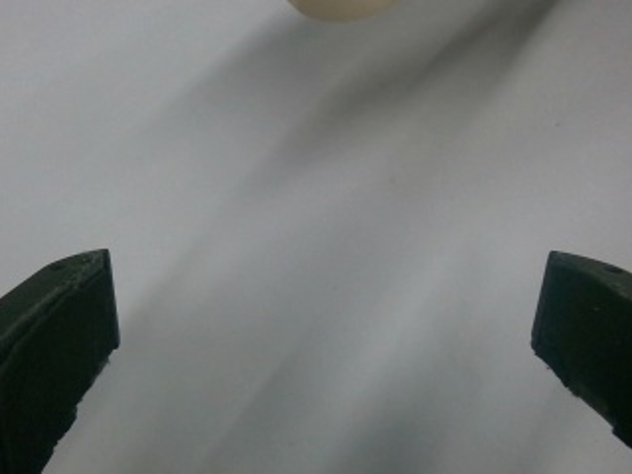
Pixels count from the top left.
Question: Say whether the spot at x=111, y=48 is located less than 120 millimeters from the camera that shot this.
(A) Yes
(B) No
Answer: B

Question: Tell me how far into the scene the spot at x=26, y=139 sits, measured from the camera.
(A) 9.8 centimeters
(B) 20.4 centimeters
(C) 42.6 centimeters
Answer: B

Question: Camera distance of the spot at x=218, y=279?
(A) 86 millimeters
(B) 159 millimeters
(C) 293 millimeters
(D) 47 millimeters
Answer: B

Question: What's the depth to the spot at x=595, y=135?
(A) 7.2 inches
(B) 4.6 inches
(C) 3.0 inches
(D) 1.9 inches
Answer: A

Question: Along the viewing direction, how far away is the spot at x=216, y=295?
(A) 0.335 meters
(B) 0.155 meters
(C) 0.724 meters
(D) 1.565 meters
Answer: B

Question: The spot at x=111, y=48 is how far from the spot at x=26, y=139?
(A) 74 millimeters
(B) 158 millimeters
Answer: A

